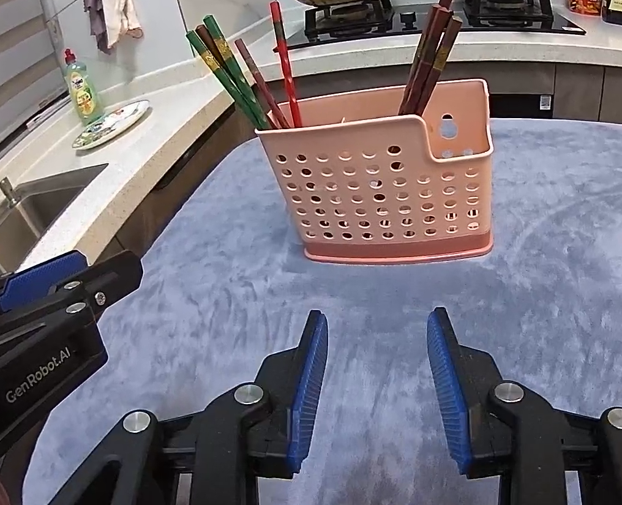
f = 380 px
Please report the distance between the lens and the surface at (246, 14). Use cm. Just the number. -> 99.9
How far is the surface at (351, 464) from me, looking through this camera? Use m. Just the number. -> 0.229
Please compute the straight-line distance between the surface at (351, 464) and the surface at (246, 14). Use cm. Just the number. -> 118.5
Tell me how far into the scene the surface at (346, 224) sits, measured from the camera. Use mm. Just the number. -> 339
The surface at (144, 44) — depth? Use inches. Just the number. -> 31.9
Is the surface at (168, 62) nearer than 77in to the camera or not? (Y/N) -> Y
